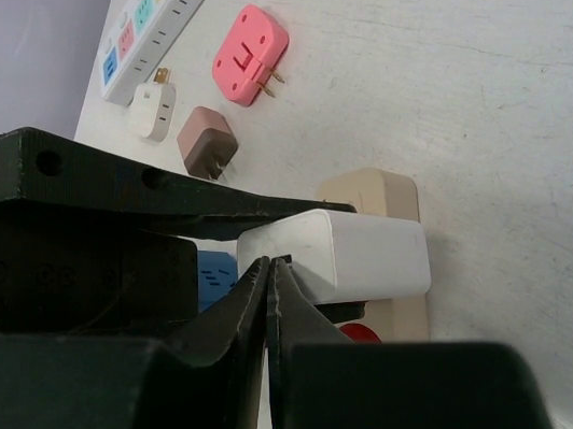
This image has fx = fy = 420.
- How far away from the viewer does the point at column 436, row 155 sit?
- 0.211 metres
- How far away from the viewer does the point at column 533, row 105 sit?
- 0.181 metres
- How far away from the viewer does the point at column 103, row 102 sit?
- 0.570 metres
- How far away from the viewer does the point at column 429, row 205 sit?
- 0.211 metres
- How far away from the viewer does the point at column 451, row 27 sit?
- 0.214 metres
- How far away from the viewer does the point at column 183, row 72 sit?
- 0.417 metres
